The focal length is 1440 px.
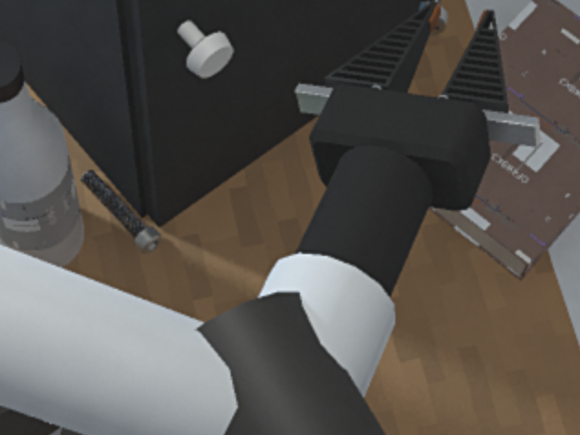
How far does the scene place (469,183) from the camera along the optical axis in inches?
26.36

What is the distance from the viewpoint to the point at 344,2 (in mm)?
936

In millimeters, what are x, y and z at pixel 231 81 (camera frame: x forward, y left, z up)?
(910, 36, 85)

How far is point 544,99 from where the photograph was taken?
104.6cm

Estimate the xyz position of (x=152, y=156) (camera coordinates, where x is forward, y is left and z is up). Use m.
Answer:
(0.917, 0.086, 0.038)

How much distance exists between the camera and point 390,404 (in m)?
0.975

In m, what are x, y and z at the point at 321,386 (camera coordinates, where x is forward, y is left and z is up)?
(0.574, -0.012, -0.068)

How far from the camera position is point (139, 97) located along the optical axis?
33.85 inches

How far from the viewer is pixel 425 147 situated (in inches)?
26.03

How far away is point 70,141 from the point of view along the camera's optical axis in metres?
1.046

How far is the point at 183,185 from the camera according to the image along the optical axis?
3.243ft

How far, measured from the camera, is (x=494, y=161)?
1.023m
